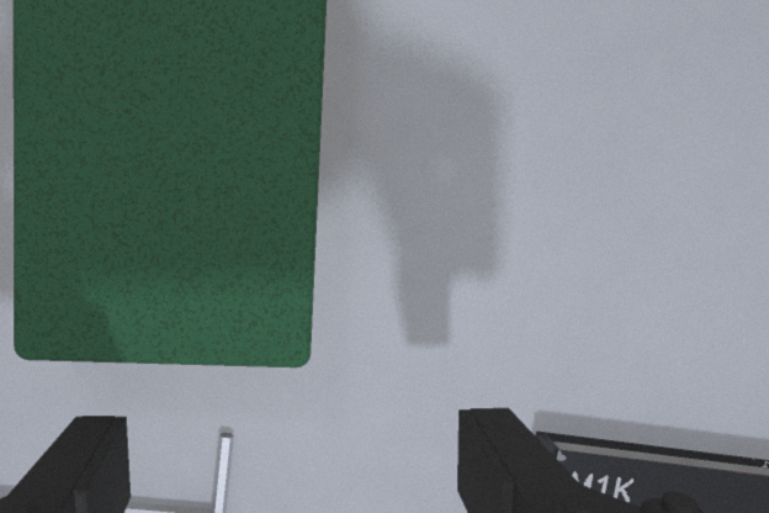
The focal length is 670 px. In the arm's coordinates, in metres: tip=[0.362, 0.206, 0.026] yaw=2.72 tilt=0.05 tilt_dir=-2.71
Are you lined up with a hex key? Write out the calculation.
Hex key: pixel (160, 508)
Where the gripper would land: (288, 389)
Offset right in the image: about -0.034 m
Offset up in the image: about -0.031 m
Image right, in the arm's axes = (cos(yaw), sin(yaw)) = (cos(2.72), sin(2.72)) = (-0.912, 0.409)
Image up, in the arm's axes = (-sin(yaw), cos(yaw)) = (-0.409, -0.912)
Move = offset right * image right + offset up * image up = -0.034 * (-0.912, 0.409) + (-0.031) * (-0.409, -0.912) = (0.044, 0.014) m
New position = tip + move = (0.362, 0.206) + (0.044, 0.014) = (0.406, 0.220) m
Distance to move = sqrt(0.044^2 + 0.014^2) = 0.046 m
Lined up (within 0.02 m)? 0.046 >= 0.02, so no
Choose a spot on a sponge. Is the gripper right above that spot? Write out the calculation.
Sponge: pixel (166, 139)
Where the gripper would land: (288, 389)
Offset right in the image: about -0.026 m
Offset up in the image: about 0.065 m
Image right, in the arm's axes = (cos(yaw), sin(yaw)) = (cos(2.72), sin(2.72)) = (-0.912, 0.409)
Image up, in the arm's axes = (-sin(yaw), cos(yaw)) = (-0.409, -0.912)
Move = offset right * image right + offset up * image up = -0.026 * (-0.912, 0.409) + 0.065 * (-0.409, -0.912) = (-0.003, -0.070) m
New position = tip + move = (0.362, 0.206) + (-0.003, -0.070) = (0.359, 0.136) m
Distance to move = sqrt((-0.003)^2 + (-0.070)^2) = 0.070 m
Lined up (within 0.02 m)? 0.070 >= 0.02, so no
